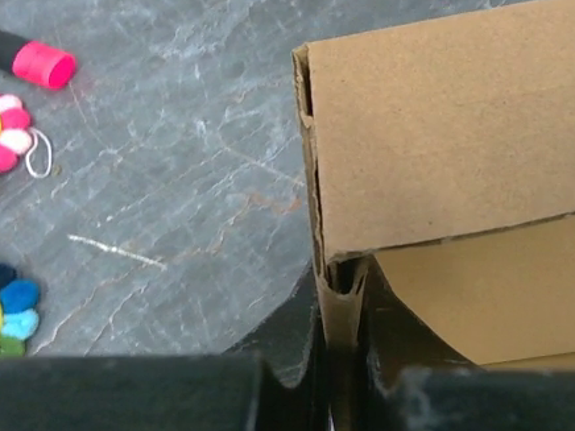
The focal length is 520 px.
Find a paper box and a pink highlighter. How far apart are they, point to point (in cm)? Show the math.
Paper box: at (545, 165), depth ≈ 8.8 cm
Pink highlighter: at (32, 61), depth ≈ 33.4 cm
Offset across the image ≈ 25.6 cm
Depth offset = 33.4 - 8.8 = 24.6 cm
Distance = √(offset across the image² + depth offset²) = √(25.6² + 24.6²) = 35.5 cm
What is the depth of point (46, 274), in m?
0.293
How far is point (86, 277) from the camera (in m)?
0.289
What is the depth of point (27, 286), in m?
0.280
